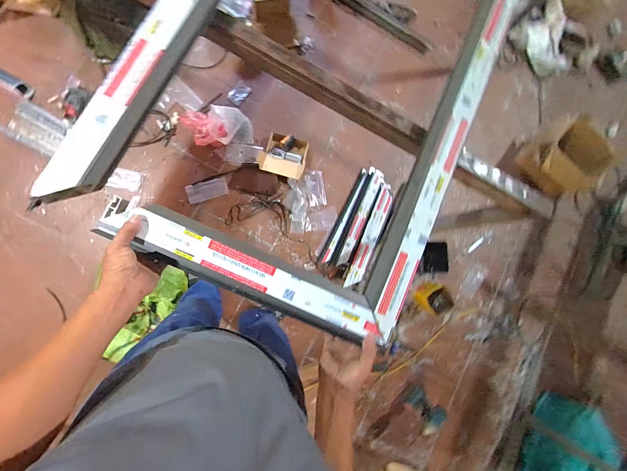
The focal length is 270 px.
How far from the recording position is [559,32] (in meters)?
1.50

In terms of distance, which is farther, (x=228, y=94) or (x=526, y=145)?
(x=526, y=145)

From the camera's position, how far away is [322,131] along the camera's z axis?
4.610ft

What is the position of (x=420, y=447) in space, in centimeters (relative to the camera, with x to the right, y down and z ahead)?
(51.2, 101.4, 130.2)

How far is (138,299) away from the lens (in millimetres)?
416

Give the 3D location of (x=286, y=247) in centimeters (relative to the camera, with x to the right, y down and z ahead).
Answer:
(-13.4, 6.1, 134.6)

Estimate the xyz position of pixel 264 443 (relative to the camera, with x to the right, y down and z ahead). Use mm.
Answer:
(-47, 199, 261)

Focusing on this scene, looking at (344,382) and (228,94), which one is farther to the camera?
(228,94)

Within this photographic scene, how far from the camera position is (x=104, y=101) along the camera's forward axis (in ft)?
1.48

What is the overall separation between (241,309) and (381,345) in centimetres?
93.5

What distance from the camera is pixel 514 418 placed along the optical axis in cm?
168.1

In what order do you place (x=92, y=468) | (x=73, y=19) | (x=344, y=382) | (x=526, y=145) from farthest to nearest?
(x=526, y=145) > (x=73, y=19) > (x=344, y=382) > (x=92, y=468)

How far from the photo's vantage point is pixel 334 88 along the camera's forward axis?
56.9 cm

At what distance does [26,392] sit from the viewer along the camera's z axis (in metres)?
0.30

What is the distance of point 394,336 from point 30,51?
2.20 metres

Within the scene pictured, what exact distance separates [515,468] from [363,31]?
2620mm

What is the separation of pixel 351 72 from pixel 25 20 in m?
1.55

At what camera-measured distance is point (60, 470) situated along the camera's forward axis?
185 millimetres

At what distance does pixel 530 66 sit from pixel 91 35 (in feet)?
7.58

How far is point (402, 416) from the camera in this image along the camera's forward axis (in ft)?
4.29

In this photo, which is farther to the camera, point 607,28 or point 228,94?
point 607,28

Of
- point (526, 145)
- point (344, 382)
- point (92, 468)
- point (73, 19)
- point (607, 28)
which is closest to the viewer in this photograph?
point (92, 468)

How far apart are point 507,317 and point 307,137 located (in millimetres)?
1475
